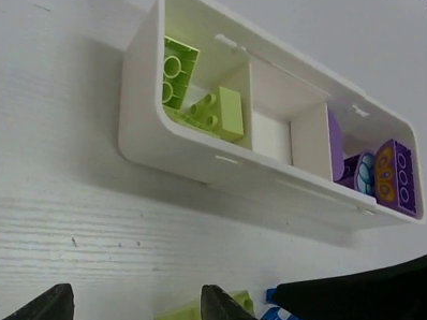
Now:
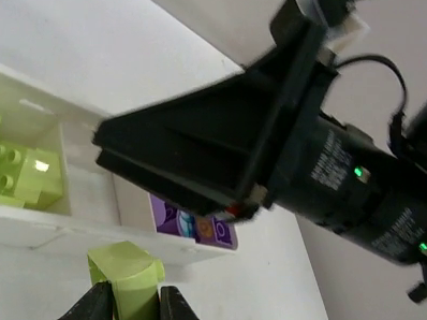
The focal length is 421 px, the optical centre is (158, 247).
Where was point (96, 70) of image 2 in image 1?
[285, 14]
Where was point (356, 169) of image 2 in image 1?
moved
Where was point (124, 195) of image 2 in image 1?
[303, 144]
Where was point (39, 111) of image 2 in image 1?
[232, 47]
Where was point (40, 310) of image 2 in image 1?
[206, 245]
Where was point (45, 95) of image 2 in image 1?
[242, 29]
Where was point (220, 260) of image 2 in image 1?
[396, 229]
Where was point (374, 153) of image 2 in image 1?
moved
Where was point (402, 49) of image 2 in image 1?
out of view
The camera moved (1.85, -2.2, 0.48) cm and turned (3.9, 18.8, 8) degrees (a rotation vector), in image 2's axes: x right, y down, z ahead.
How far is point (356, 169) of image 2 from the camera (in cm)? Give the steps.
Match in image 1: it moved, so can't triangulate
Depth ≈ 23.0 cm
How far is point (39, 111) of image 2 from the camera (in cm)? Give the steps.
Match in image 1: (232, 47)
Lens distortion: small
Corrected for the turn = (232, 47) rotated by (-3.9, -18.8, -8) degrees = (67, 81)
Disparity in y = 81 − 111 = -30 px
Pixels from centre = 81 − 247 = -166 px
Depth = (focal length × move down − pixels from centre × move ahead) / disparity = (421 × (-2.2) − (-166) × 0.48) / (-30) = (-926.2 − (-79.68)) / (-30) = -846.52 / (-30) = 28.2 cm
